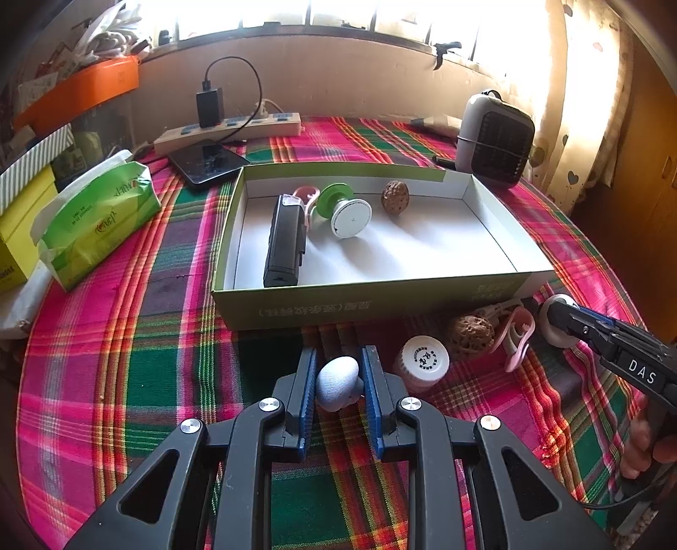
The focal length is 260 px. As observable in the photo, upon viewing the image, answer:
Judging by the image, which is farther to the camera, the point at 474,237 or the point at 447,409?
the point at 474,237

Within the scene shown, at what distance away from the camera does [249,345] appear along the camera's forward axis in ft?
0.453

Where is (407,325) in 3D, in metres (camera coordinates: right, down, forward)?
(0.042, 0.023, 0.155)

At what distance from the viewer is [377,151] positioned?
0.340 m

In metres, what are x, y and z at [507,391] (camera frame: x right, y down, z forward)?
(0.107, 0.065, 0.130)

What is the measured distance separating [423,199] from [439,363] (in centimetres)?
19.0

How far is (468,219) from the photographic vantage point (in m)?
0.243

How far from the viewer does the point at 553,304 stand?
0.467 feet

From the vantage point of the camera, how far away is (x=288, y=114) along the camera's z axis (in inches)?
14.88

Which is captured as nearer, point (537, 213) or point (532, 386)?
point (532, 386)

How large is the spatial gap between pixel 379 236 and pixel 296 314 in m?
0.106

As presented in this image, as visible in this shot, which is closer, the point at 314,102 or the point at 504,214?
the point at 504,214

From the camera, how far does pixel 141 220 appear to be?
189 mm

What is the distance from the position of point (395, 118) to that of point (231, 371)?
2.081 ft

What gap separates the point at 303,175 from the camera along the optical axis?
221mm

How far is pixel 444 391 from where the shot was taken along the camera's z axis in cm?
13.0

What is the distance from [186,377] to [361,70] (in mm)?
616

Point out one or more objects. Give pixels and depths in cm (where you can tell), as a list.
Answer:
- green box [367, 305]: 14.0 cm
- pink clip [305, 195]
- phone [207, 163]: 26.6 cm
- walnut [394, 196]: 20.9 cm
- white-capped bottle [422, 357]: 12.4 cm
- yellow box [17, 237]
